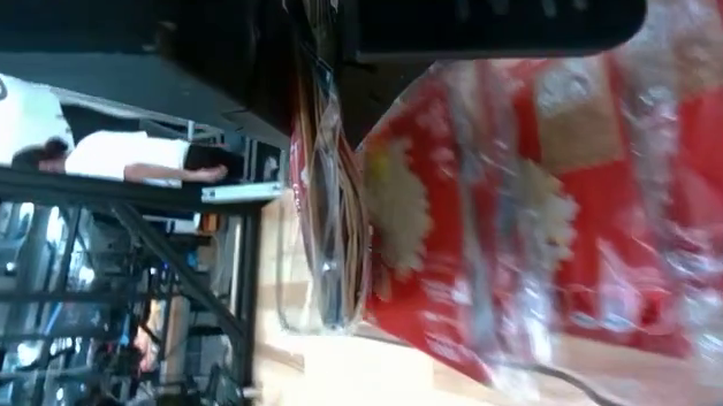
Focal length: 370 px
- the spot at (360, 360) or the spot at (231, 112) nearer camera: spot at (231, 112)
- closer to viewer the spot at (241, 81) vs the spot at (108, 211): spot at (241, 81)
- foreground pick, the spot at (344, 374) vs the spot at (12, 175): spot at (344, 374)
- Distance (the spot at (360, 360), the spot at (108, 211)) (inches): 20
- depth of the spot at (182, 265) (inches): 26
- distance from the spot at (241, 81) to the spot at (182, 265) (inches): 27
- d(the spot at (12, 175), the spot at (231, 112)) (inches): 27
